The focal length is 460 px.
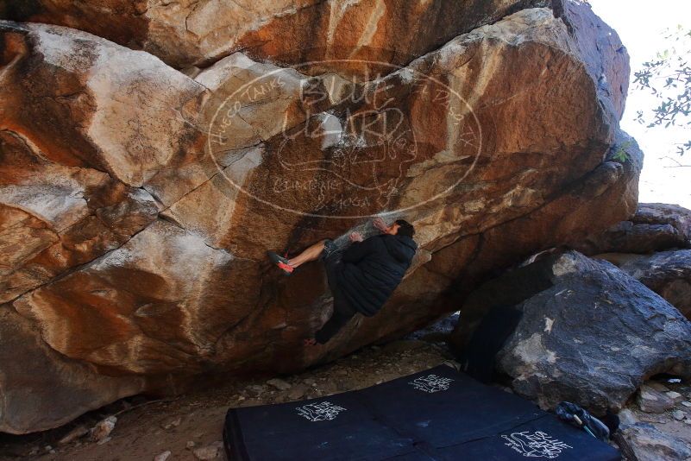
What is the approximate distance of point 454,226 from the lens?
4605mm

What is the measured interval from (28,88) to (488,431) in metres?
3.92

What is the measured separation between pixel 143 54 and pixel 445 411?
3545 millimetres

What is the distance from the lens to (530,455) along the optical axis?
10.8 feet

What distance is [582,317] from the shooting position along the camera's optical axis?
4.54 metres

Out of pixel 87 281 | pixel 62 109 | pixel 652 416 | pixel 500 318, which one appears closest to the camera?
pixel 62 109

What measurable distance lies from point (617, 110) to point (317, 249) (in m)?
3.84

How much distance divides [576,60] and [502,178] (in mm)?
1133

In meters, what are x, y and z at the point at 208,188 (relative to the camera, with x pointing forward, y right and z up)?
(3.39, -1.01, 0.31)

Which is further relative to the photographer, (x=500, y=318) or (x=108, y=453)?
(x=500, y=318)

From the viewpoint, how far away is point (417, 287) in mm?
5172

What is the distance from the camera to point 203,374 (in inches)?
182

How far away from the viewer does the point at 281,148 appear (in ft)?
11.2

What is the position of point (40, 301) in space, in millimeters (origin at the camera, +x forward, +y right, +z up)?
(3447, -2276, -530)

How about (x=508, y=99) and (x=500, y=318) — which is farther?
(x=500, y=318)

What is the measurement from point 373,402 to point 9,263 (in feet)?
9.81

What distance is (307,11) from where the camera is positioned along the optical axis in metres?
3.29

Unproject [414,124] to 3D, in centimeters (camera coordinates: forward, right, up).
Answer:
(356, 53, 81)

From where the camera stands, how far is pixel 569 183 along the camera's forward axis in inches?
190

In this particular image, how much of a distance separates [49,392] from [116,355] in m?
0.56

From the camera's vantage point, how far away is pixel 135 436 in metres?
3.99

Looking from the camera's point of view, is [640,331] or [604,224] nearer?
[640,331]

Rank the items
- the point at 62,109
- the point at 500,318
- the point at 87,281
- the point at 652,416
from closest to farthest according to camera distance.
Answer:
the point at 62,109
the point at 87,281
the point at 652,416
the point at 500,318
